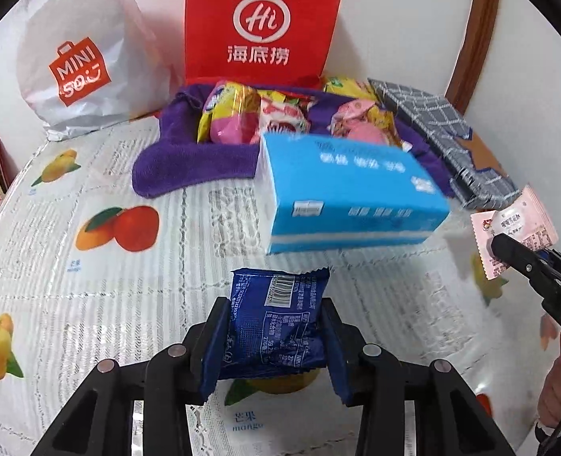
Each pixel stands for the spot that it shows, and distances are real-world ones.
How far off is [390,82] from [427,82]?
0.437 feet

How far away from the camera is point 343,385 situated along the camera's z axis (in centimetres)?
6.7

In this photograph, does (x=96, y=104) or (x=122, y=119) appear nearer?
(x=96, y=104)

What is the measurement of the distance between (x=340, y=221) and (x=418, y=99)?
481 millimetres

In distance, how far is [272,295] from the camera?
11.3 cm

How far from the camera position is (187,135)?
23.0 cm

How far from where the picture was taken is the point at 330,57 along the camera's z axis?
0.431 metres

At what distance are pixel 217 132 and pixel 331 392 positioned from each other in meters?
0.246

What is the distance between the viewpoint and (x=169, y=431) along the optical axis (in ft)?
0.130

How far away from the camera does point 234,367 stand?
0.096m

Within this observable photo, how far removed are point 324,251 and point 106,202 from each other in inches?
8.08

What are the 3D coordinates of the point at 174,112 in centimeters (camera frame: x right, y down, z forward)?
(-12.0, -13.5, 24.2)

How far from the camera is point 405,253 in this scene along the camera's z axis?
20.5 cm

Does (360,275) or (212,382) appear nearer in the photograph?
(212,382)

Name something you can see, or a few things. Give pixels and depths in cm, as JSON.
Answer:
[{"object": "worktop", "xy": [118, 283], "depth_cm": 14.6}, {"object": "blue pack", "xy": [276, 325], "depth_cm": 10.3}]

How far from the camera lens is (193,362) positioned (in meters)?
0.069

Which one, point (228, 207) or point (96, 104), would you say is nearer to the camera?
point (228, 207)

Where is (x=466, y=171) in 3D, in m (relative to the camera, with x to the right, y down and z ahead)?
(0.266, -0.085, 0.270)
